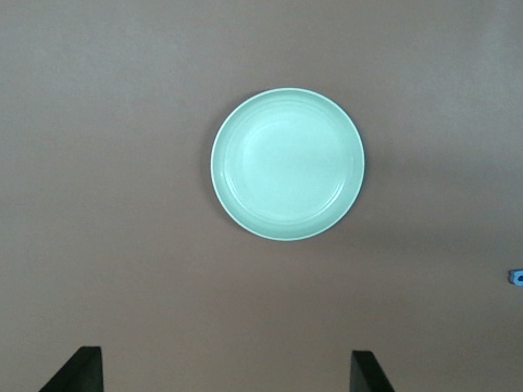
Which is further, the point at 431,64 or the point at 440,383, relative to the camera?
the point at 440,383

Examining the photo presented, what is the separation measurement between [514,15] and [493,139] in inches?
6.13

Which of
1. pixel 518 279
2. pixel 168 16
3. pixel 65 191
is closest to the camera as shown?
pixel 168 16

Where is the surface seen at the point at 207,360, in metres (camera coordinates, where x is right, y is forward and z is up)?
(-0.081, 0.632, -0.251)

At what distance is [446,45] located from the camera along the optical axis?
21.64 inches

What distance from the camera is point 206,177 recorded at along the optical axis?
0.57m

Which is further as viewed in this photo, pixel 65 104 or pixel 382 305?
pixel 382 305

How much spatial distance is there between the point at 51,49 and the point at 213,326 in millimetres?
438

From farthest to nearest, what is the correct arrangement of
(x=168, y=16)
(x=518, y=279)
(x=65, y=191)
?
(x=518, y=279) → (x=65, y=191) → (x=168, y=16)

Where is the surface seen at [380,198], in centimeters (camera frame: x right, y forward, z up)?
(16.4, 58.8, -0.3)

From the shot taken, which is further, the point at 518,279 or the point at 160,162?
the point at 518,279

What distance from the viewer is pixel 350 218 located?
593mm

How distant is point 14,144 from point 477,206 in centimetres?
64.0

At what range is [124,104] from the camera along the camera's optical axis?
0.55 metres

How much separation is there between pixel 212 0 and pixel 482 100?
0.38 m

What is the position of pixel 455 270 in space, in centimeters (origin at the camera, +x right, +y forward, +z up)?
(28.2, 61.3, -10.8)

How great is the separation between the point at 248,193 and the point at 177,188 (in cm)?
9.7

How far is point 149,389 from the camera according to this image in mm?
640

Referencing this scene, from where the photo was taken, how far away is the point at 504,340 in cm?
63.9

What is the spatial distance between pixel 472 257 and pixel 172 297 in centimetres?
44.0

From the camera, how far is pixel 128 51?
1.771ft

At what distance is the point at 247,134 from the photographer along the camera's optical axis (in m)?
0.56

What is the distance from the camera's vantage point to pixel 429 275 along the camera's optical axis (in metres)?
0.61
